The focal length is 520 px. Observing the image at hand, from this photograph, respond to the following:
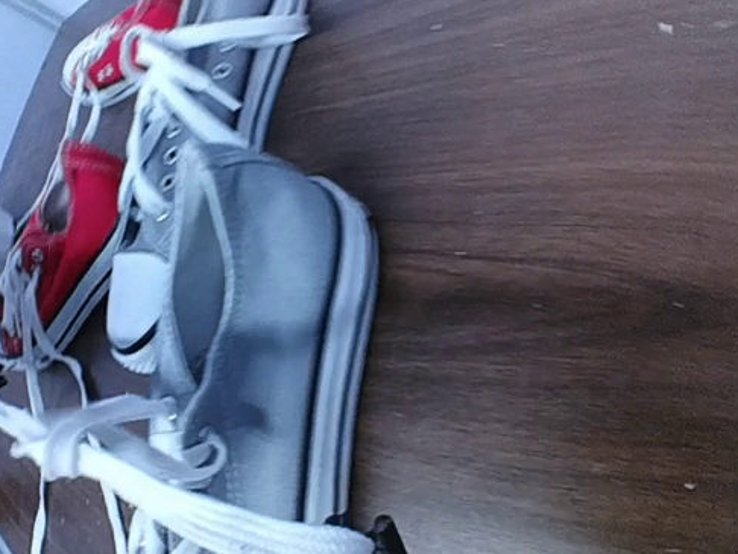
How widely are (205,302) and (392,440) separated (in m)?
0.084

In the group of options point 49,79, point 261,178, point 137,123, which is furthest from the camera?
point 49,79

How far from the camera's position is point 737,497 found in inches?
4.51

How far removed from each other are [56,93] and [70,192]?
416mm

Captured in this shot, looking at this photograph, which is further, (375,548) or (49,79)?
(49,79)

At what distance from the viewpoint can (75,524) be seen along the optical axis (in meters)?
0.294

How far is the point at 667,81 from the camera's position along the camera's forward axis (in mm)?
156

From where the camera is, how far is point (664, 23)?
0.160 m

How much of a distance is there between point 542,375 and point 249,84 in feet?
0.673

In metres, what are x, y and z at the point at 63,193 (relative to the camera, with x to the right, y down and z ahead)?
(-0.205, -0.055, 0.301)

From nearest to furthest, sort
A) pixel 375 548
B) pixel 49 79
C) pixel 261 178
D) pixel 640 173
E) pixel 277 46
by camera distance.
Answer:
pixel 375 548 < pixel 640 173 < pixel 261 178 < pixel 277 46 < pixel 49 79

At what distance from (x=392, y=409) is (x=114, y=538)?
21.5 cm

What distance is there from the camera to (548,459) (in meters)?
0.151

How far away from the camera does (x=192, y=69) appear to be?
0.712 feet

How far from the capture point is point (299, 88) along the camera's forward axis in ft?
0.871

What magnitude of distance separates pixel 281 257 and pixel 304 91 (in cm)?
12.5

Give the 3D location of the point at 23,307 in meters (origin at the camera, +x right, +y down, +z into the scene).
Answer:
(-0.260, 0.025, 0.329)

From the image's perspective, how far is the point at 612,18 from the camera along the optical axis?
0.173 meters

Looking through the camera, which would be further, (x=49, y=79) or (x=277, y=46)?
(x=49, y=79)

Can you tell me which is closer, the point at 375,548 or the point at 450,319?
the point at 375,548

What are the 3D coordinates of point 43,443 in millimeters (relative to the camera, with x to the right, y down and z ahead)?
(-95, 50, 125)

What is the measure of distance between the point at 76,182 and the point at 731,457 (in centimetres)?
34.8

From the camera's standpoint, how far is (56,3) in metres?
0.689
